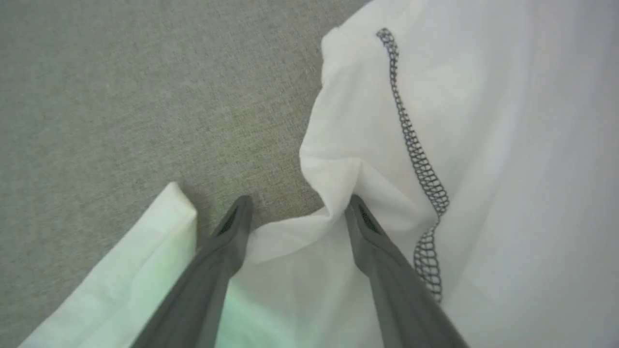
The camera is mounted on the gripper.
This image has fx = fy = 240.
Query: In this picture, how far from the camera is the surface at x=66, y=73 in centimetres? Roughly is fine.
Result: About 13 cm.
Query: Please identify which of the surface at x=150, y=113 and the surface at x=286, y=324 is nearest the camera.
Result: The surface at x=286, y=324.
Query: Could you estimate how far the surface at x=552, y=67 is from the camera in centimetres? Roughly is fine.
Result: About 12 cm.
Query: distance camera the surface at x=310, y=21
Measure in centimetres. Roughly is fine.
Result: About 13 cm.
